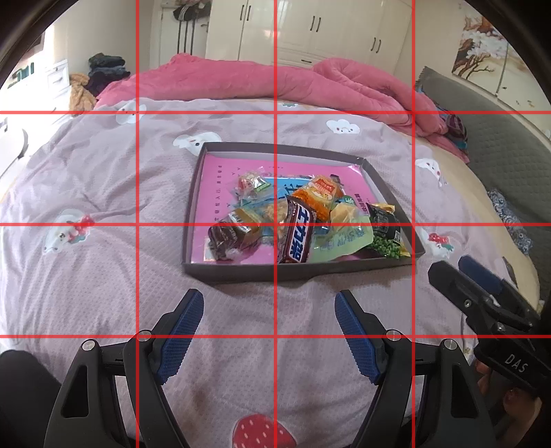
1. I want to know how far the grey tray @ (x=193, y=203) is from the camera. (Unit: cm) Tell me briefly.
24.6 centimeters from the camera.
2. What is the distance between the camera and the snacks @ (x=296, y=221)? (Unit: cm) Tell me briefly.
Roughly 20.7 centimeters.
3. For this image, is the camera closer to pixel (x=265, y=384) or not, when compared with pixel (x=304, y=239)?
Yes.
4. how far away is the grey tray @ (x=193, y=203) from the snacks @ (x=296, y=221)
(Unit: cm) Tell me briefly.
About 12.9 centimeters.
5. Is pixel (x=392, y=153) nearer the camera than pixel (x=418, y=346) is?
No.
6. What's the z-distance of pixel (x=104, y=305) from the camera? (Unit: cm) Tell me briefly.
Looks like 15.6 centimeters.
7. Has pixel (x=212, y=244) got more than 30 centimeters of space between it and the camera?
No.
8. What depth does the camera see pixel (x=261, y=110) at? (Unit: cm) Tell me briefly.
I'd estimate 47.0 centimeters.
